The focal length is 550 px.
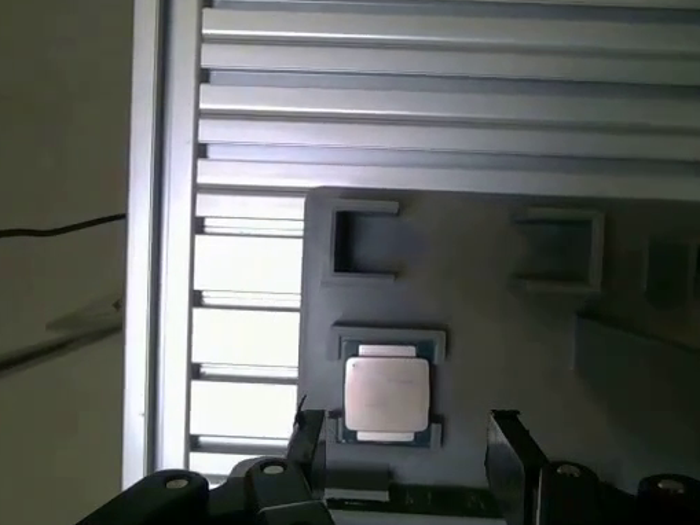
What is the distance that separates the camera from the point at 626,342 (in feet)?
0.725

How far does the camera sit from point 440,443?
0.933 ft

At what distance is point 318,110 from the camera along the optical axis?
11.36 inches

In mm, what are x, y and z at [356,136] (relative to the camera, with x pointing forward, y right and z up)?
(288, 4, 67)

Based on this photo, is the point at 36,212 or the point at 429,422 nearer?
the point at 429,422

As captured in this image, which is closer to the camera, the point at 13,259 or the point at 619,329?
the point at 619,329

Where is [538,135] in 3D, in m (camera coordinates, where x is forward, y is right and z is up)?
(0.283, 0.099, 0.067)

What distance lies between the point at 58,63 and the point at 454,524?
46.81 inches

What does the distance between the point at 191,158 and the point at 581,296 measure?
218mm

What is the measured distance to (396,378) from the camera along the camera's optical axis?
26.9 cm

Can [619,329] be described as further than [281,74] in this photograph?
No

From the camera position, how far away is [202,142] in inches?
11.53

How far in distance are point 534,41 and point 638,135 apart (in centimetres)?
7.4

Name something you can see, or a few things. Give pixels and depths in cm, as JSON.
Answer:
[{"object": "cpu", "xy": [385, 396], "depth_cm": 27.0}]

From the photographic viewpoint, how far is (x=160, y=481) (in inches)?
4.09

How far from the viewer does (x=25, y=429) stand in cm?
113.8

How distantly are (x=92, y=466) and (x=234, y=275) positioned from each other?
1047mm

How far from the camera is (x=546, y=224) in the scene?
0.276m
